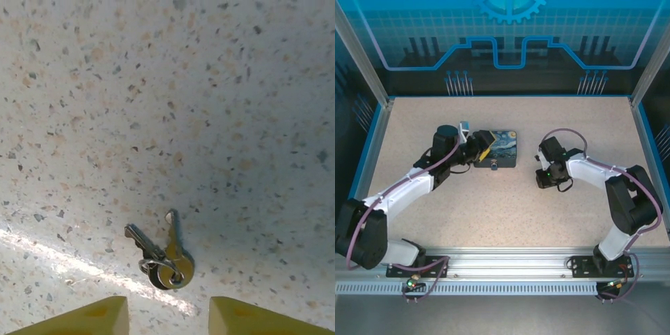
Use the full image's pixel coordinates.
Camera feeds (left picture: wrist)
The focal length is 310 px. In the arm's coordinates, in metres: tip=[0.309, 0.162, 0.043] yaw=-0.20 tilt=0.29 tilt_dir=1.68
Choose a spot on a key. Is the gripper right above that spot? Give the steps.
Key: pixel (172, 244)
Going straight down, the gripper lands at: (175, 269)
Error right in the picture ≈ -0.001 m
Error up in the picture ≈ 0.010 m
Picture right, in the arm's axes = (cos(yaw), sin(yaw)) = (cos(-0.20), sin(-0.20)) = (0.980, -0.199)
Picture up, in the arm's axes = (-sin(yaw), cos(yaw)) = (0.199, 0.980)
Move = error right × picture right + error up × picture up = -0.001 × (0.980, -0.199) + 0.010 × (0.199, 0.980) = (0.001, 0.010) m
New position = tip + move = (0.309, 0.162) + (0.001, 0.010) = (0.310, 0.172) m
Length of the move = √(0.001² + 0.010²) = 0.010 m
Lined up (within 0.02 m)? 0.010 < 0.02, so yes
